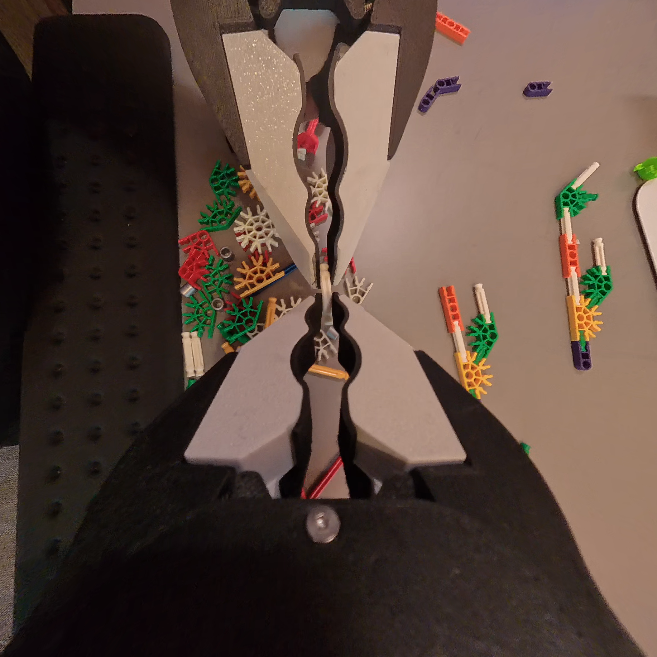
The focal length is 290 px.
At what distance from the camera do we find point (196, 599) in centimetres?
4.2

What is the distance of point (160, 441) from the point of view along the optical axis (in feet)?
0.219

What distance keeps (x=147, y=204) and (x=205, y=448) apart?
216mm

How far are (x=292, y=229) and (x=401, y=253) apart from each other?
5.34 inches

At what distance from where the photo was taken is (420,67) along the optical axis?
110 mm

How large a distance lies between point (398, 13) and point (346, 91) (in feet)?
0.095

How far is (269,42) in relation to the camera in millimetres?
98

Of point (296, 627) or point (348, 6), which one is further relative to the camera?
point (348, 6)

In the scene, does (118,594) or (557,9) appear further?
(557,9)

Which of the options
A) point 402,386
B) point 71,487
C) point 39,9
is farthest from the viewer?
point 39,9

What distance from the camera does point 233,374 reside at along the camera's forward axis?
3.36 inches

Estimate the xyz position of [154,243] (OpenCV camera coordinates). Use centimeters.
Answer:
(-12.7, -6.3, 21.0)

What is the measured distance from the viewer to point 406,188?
0.248m

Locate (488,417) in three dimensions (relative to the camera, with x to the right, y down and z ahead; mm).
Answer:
(41, 22, 74)

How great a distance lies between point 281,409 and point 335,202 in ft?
0.327

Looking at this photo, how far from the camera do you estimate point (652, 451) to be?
9.19 inches

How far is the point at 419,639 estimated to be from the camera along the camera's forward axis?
0.128ft

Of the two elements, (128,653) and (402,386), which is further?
(402,386)

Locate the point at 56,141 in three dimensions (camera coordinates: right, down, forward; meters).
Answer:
(-0.200, -0.139, 0.209)

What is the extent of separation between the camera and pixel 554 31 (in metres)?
0.279

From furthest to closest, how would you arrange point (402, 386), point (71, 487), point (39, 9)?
point (39, 9)
point (71, 487)
point (402, 386)

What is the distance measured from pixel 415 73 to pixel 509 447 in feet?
0.442

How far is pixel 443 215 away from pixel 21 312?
0.322m
